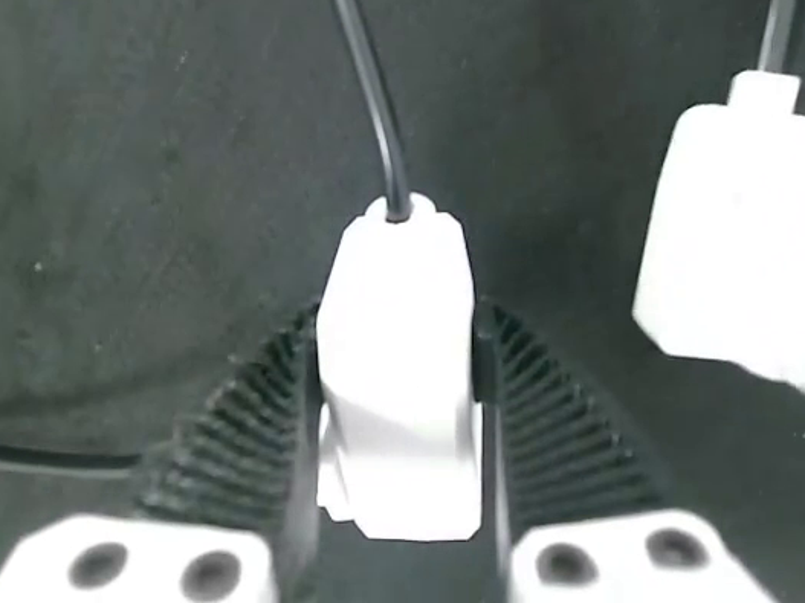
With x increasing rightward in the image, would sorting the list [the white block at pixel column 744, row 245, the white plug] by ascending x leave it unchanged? no
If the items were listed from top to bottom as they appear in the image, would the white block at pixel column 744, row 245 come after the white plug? no
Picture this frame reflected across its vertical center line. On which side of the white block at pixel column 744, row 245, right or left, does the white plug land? right
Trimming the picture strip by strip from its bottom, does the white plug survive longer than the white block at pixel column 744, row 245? no
